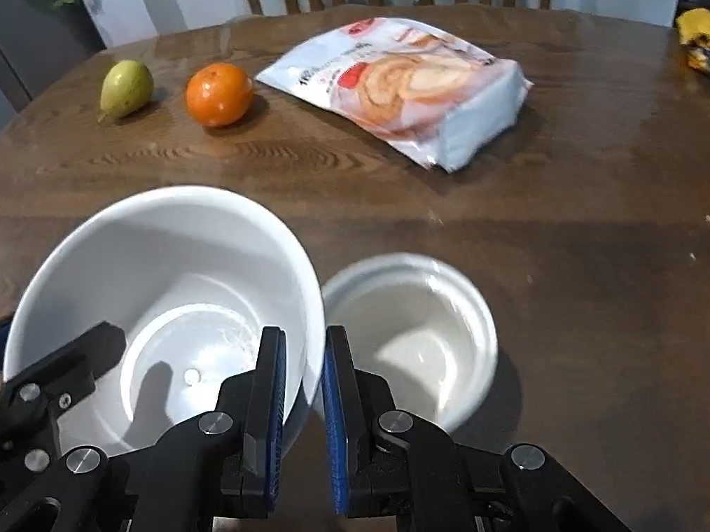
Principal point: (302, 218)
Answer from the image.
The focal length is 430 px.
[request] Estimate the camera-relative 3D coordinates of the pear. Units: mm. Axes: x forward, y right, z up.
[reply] [405, -179, 145]
